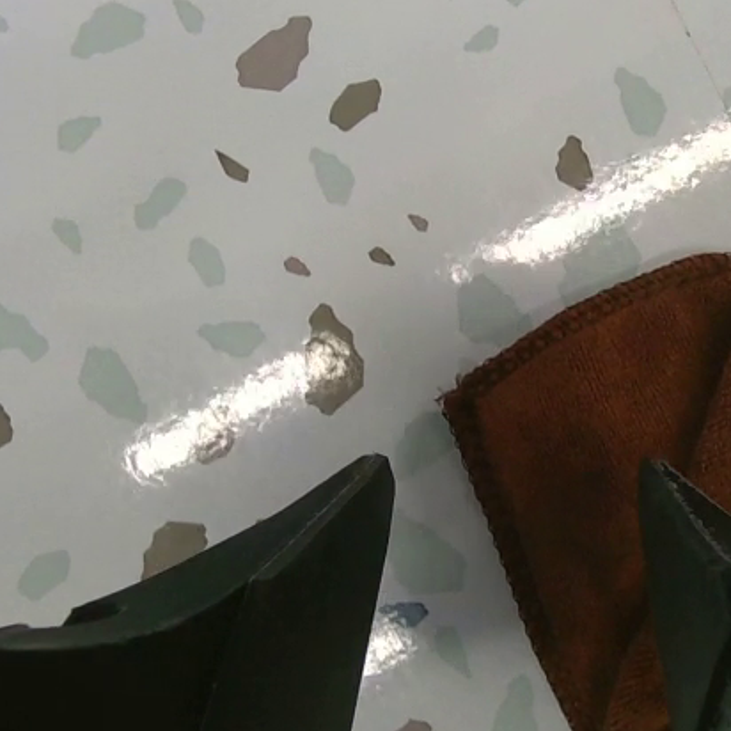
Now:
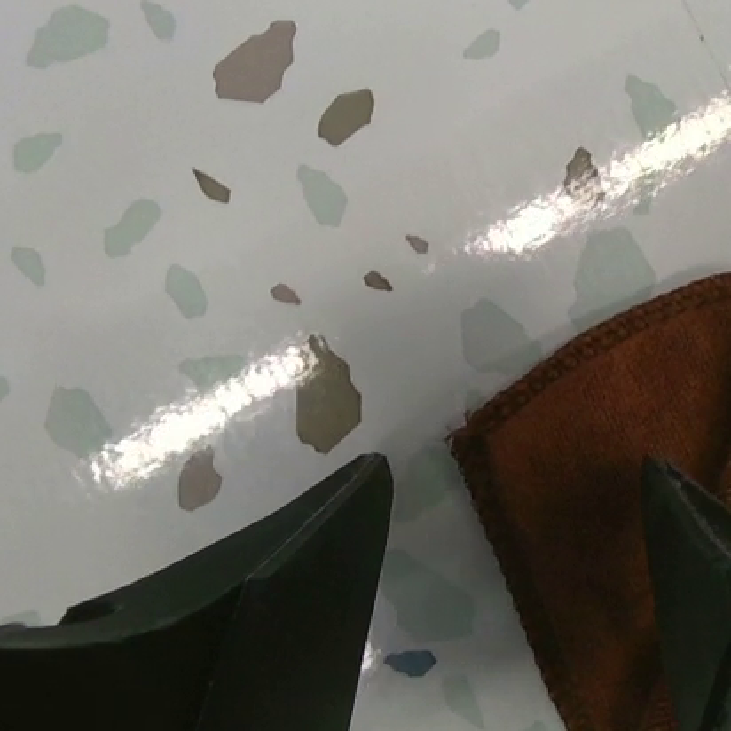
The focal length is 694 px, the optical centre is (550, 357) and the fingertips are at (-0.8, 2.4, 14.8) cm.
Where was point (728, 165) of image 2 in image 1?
[711, 153]
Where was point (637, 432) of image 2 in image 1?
[620, 402]
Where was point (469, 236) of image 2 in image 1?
[466, 217]
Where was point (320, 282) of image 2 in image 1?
[328, 256]
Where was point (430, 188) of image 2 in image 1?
[431, 172]
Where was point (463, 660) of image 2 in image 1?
[453, 613]
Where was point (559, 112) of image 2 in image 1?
[552, 102]
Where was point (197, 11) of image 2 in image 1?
[223, 7]
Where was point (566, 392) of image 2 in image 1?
[553, 362]
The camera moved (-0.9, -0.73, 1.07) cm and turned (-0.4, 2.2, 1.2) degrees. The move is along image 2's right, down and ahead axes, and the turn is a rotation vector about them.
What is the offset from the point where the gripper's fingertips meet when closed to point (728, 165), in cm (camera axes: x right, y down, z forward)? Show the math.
In image 1: (711, 153)
Lens distortion: small
Corrected for the turn = (711, 153) rotated by (0.4, -2.2, -1.2) degrees = (679, 146)
Shift in x = 679 − 728 = -49 px
Pixels from centre = 679 − 550 = 129 px
Depth = (focal length × move right − pixels from centre × move ahead) ÷ shift = (694 × (-0.9) − 129 × 1.07) ÷ (-49) = (-624.6 − 138.03) ÷ (-49) = -762.63 ÷ (-49) = 15.6 cm
Right of the camera = (x − centre x) × depth ÷ focal length = (728 − 550) × 15.6 ÷ 694 = 4.0 cm
Down from the camera = (y − centre y) × depth ÷ focal length = (165 − 357) × 15.6 ÷ 694 = -4.3 cm
Offset = (right, down, depth) − fingertips = (4.0, -4.3, 15.6) − (-0.8, 2.4, 14.8) = (4.8, -6.7, 0.8) cm
Between the fingers? no
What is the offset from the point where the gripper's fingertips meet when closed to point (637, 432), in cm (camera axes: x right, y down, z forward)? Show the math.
In image 1: (620, 402)
Lens distortion: small
Corrected for the turn = (620, 402) rotated by (0.4, -2.2, -1.2) degrees = (594, 396)
Shift in x = 594 − 637 = -43 px
Pixels from centre = 594 − 550 = 44 px
Depth = (focal length × move right − pixels from centre × move ahead) ÷ shift = (694 × (-0.9) − 44 × 1.07) ÷ (-43) = (-624.6 − 47.08) ÷ (-43) = -671.68 ÷ (-43) = 15.6 cm
Right of the camera = (x − centre x) × depth ÷ focal length = (637 − 550) × 15.6 ÷ 694 = 2.0 cm
Down from the camera = (y − centre y) × depth ÷ focal length = (432 − 357) × 15.6 ÷ 694 = 1.7 cm
Offset = (right, down, depth) − fingertips = (2.0, 1.7, 15.6) − (-0.8, 2.4, 14.8) = (2.8, -0.7, 0.8) cm
Between the fingers? maybe
